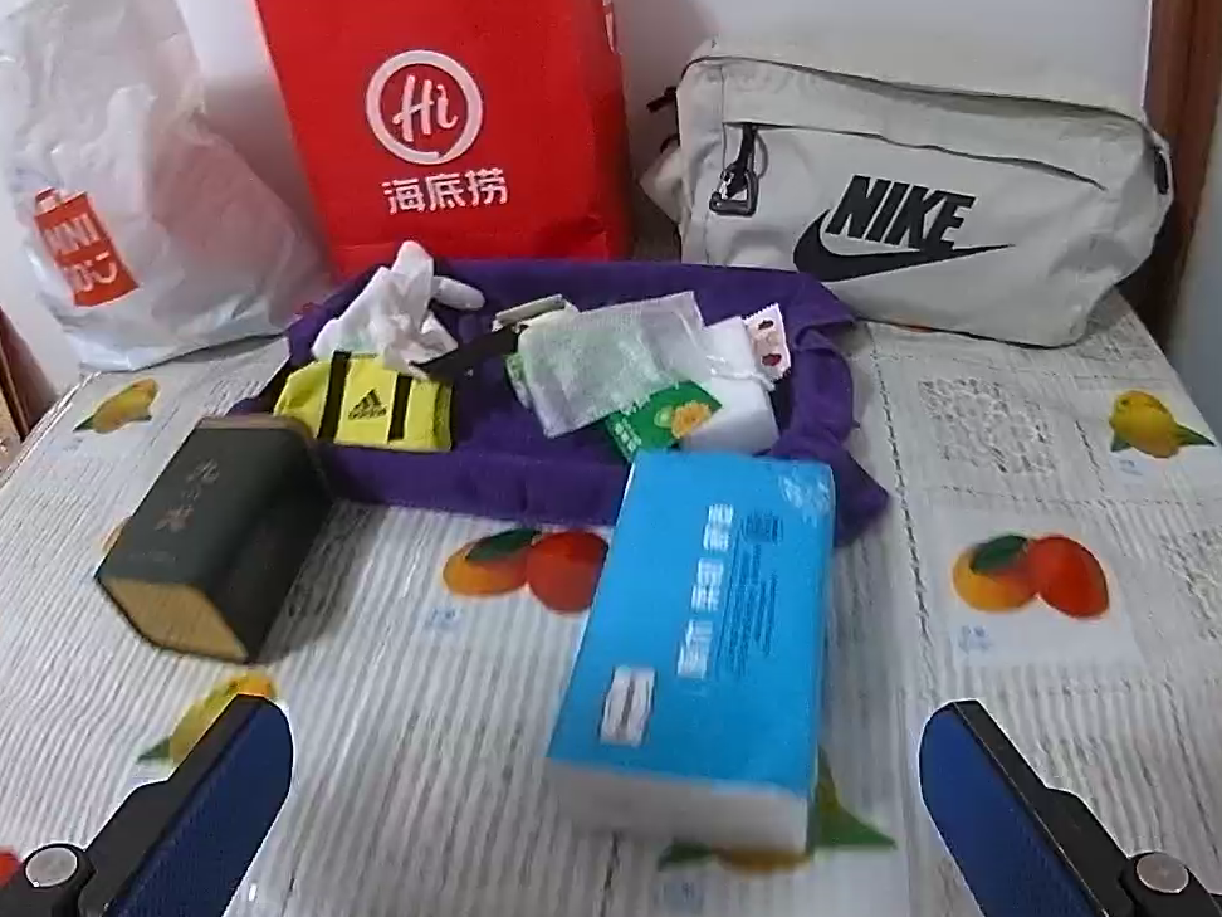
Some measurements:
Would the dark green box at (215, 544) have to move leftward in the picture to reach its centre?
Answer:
No.
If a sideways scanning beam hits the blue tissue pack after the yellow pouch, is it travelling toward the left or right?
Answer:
Right.
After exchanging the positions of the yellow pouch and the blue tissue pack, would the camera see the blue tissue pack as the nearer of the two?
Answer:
No.
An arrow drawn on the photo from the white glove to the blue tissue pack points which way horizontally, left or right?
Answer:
Right.
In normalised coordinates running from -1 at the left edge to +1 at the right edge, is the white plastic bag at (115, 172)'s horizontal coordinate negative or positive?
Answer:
Negative.
